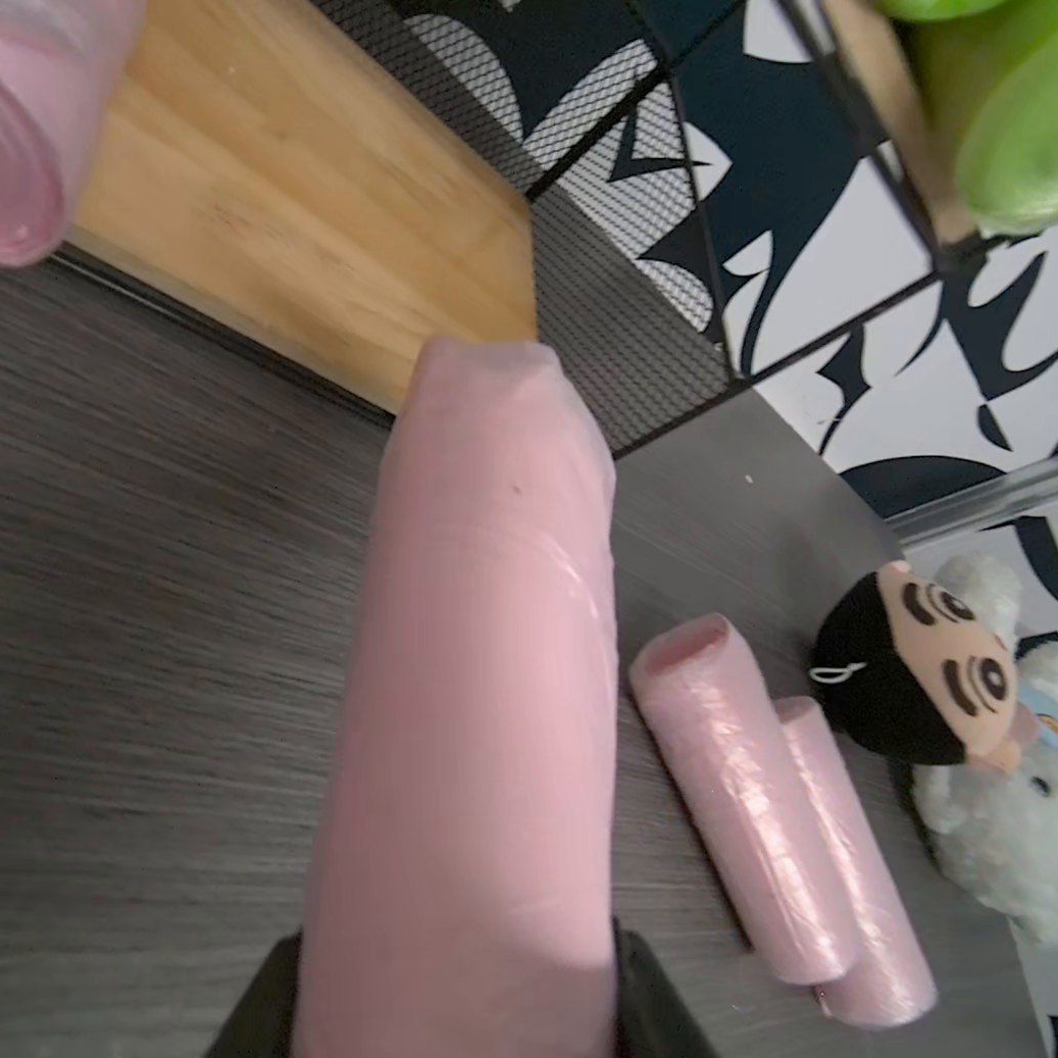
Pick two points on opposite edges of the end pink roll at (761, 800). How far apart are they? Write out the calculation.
True size ≈ 4.5 cm
Edges: (698, 829), (802, 782)
Apparent size = √((802 − 698)² + (829 − 782)²) = 114 px
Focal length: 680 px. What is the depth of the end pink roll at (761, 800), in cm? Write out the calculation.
Depth = focal length × true size / apparent size = 680 × 4.5 / 114 = 26.8 cm
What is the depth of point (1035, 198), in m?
0.15
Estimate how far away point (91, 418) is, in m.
0.17
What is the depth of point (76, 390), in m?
0.17
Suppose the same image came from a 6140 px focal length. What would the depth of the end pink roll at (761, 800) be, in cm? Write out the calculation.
Depth = focal length × true size / apparent size = 6140 × 4.5 / 114 = 242.4 cm
